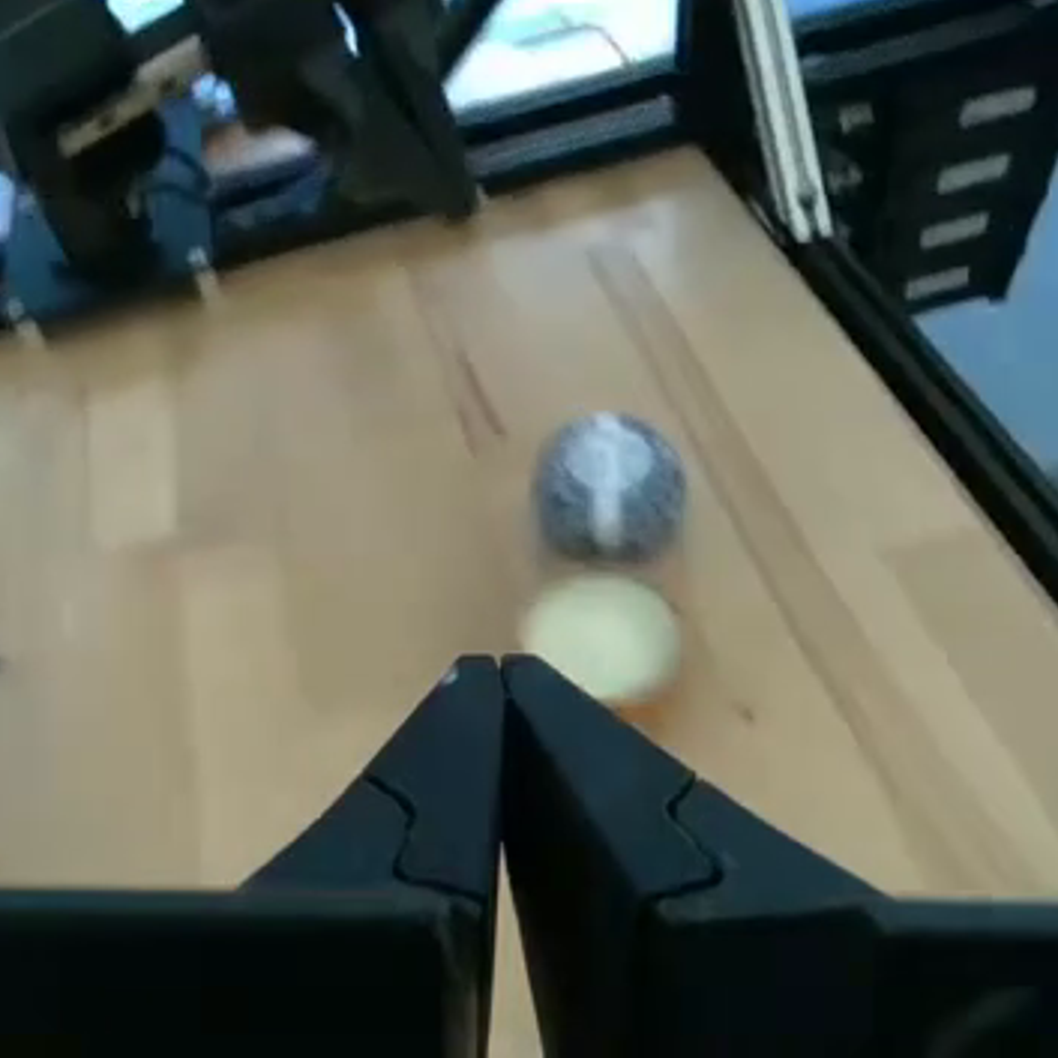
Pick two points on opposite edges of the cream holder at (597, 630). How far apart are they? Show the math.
True span: about 5.8 cm
Edge pixels: (542, 587), (676, 679)
Apparent span = sqrt((676 - 542)^2 + (679 - 587)^2) = 163 px
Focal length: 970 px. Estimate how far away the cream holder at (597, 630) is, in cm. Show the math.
Distance = focal length * true span / apparent span = 970 * 5.8 / 163 = 34.5 cm
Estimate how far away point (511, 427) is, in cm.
45.9
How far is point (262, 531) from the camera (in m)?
0.445
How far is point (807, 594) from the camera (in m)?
0.380
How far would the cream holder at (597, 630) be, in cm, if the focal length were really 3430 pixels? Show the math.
Distance = focal length * true span / apparent span = 3430 * 5.8 / 163 = 122.0 cm
